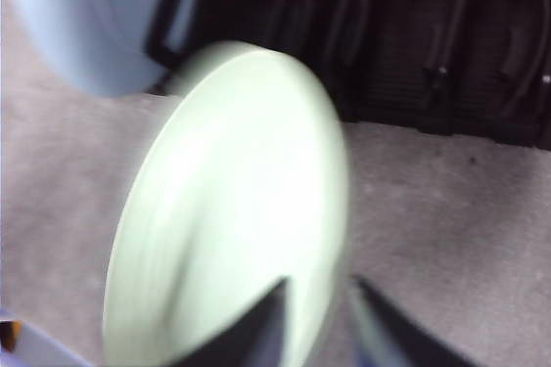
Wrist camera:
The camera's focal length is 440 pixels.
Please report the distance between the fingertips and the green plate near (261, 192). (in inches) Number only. 3.3
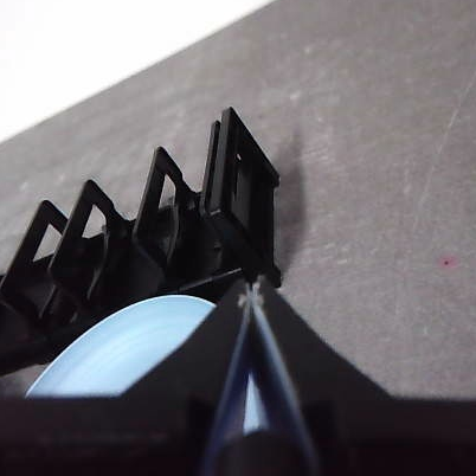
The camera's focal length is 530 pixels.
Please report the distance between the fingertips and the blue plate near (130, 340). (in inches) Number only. 10.7
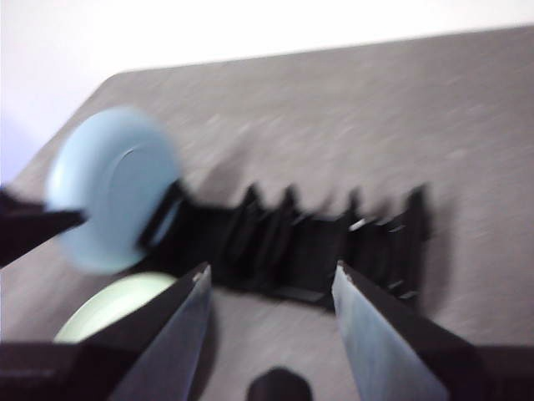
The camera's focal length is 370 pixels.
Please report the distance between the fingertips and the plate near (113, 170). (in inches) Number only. 11.4
